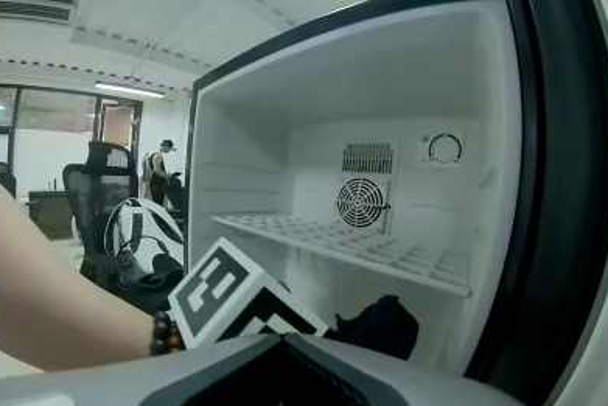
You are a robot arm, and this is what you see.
camera range to the fan grille at pixel 361,203: 0.371 metres
breadth of the fan grille at pixel 361,203: 0.080 metres
